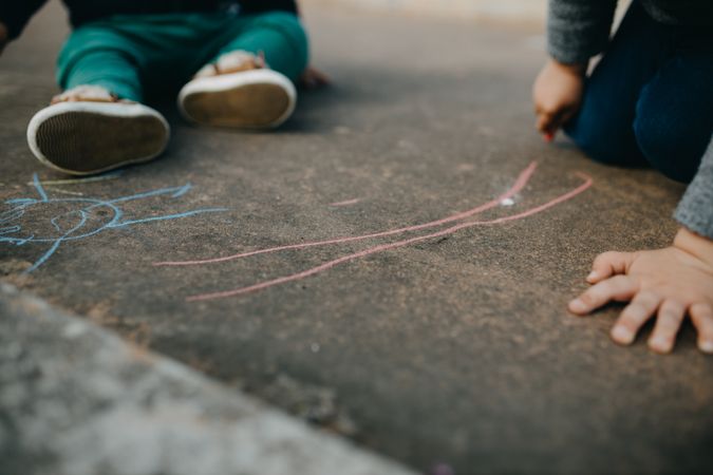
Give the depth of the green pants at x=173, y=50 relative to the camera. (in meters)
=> about 0.905 m
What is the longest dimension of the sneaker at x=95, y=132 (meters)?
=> about 0.134 m
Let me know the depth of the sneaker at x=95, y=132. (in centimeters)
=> about 69.5 cm
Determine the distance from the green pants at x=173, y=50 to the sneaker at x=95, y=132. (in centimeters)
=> about 24.9 cm
